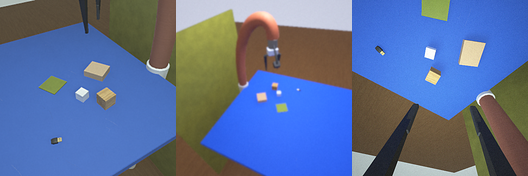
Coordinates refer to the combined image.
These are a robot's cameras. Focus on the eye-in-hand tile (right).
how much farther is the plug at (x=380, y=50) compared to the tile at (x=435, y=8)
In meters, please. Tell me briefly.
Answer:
Around 0.067 m, I think.
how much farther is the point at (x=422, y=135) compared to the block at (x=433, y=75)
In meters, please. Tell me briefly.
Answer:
Around 2.118 m, I think.
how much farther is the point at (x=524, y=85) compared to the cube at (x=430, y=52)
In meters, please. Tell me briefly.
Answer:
Around 0.158 m, I think.
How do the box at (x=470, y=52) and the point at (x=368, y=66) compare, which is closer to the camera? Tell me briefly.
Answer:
Should be the box at (x=470, y=52).
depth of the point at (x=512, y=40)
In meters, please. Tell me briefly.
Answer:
About 0.283 m.
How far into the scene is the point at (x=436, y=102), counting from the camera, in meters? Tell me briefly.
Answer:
Maybe 0.458 m.
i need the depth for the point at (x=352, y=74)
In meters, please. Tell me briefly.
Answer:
Approximately 1.454 m.
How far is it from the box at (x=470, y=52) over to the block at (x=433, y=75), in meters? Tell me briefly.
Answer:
Somewhere around 0.158 m.
